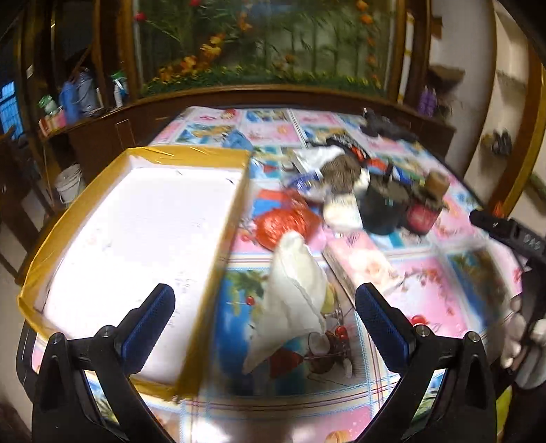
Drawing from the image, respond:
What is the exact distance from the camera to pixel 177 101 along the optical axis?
1.121m

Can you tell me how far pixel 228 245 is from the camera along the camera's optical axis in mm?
211

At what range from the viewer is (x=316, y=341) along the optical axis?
15.9 centimetres

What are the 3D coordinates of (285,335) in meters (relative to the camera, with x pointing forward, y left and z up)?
(0.147, -0.010, -0.087)

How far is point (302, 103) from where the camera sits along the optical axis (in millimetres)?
1214

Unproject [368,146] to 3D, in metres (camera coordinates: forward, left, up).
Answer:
(0.466, -0.232, 0.182)

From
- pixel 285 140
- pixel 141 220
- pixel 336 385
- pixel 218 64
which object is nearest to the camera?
pixel 336 385

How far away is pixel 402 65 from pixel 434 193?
151.3cm

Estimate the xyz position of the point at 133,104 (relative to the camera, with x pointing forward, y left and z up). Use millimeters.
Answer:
(1058, 923, 792)

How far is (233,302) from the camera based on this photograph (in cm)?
18.3

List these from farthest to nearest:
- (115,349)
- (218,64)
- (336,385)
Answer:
(218,64), (336,385), (115,349)

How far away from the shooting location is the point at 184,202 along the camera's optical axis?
273 millimetres

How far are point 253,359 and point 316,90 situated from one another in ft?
4.622

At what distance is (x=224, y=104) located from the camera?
1.184 meters

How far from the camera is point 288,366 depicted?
143 millimetres

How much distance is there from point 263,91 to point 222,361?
135.3cm

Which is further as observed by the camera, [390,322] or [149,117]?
[149,117]

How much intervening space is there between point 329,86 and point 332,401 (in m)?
1.522

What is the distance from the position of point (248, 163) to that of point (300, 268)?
0.178 metres

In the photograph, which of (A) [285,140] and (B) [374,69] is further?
(B) [374,69]

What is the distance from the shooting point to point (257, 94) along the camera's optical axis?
116.0cm

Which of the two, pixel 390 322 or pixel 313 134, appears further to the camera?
pixel 313 134

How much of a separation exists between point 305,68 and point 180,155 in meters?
1.255
